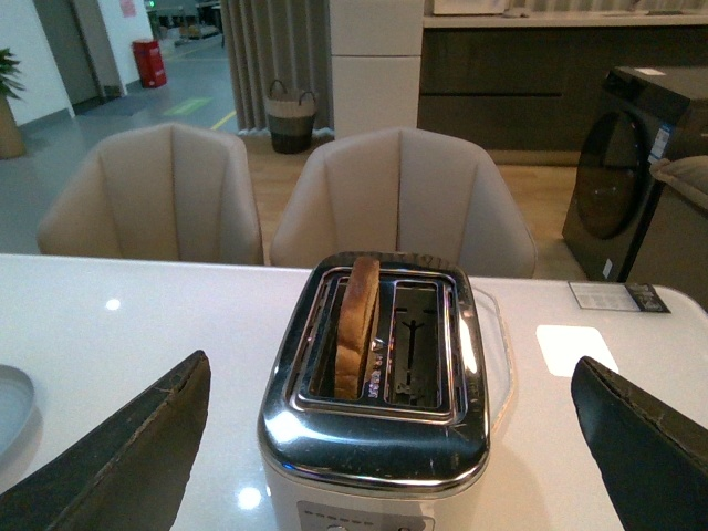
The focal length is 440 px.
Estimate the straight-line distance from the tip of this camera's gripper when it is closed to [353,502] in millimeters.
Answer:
204

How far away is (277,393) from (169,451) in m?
0.23

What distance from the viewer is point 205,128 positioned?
0.95m

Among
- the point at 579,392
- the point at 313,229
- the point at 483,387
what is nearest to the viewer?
the point at 579,392

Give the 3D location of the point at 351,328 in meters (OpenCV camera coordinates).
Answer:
(-0.002, 0.042, 0.321)

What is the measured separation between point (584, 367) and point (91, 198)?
1.04 meters

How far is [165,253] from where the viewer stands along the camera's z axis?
3.315 ft

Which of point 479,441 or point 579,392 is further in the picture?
point 479,441

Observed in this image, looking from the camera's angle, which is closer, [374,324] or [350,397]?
[350,397]

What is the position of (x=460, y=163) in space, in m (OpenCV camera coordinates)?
(0.205, -0.207, 0.845)

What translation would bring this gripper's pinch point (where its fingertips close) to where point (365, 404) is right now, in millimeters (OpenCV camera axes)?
(0, 66, 191)

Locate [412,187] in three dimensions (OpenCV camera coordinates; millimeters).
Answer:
(116, -166, 879)

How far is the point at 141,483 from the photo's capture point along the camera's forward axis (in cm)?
7.3

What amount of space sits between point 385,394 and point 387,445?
0.04 metres

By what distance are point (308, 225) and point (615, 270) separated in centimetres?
147.9

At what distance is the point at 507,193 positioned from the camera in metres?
0.84

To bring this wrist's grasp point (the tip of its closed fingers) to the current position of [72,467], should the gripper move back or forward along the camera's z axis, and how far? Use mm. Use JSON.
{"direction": "back", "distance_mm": 35}

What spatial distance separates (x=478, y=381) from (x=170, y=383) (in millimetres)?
261

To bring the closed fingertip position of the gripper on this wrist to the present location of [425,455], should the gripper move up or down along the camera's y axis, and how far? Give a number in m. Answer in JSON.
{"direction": "down", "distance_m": 0.086}

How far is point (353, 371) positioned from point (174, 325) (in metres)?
0.43

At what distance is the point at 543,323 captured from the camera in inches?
25.37

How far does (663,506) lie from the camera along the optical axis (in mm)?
75

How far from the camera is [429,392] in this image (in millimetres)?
321

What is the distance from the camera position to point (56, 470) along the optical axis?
0.06 metres

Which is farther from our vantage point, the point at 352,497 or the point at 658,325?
the point at 658,325

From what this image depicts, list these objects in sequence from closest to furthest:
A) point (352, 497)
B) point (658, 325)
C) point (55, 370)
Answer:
point (352, 497) < point (55, 370) < point (658, 325)

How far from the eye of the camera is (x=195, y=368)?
91 mm
